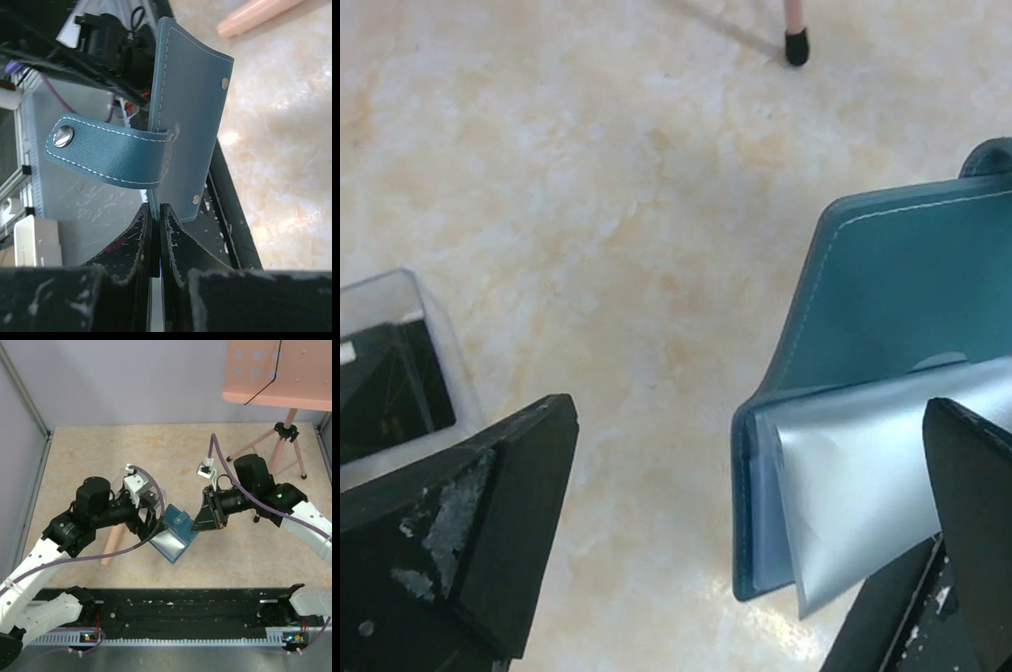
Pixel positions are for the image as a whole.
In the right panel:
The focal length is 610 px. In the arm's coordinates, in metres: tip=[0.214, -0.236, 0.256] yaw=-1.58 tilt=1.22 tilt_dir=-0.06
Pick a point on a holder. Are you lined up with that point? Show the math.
Holder: at (924, 294)
Going straight down, the gripper lands at: (736, 428)
Offset right in the image ~ 0.042 m
Offset up in the image ~ 0.026 m
Image right, in the arm's axes = (cos(yaw), sin(yaw)) = (cos(-1.58), sin(-1.58)) = (-0.009, -1.000)
Image up, in the arm's axes = (-sin(yaw), cos(yaw)) = (1.000, -0.009)
Move = offset right * image right + offset up * image up = 0.042 * (-0.009, -1.000) + 0.026 * (1.000, -0.009) = (0.026, -0.042) m
Target = tip + move = (0.214, -0.236) + (0.026, -0.042) = (0.240, -0.278) m
Distance to move = sqrt(0.026**2 + (-0.042)**2) = 0.049 m
Lined up (within 0.02 m)? 0.049 >= 0.02, so no
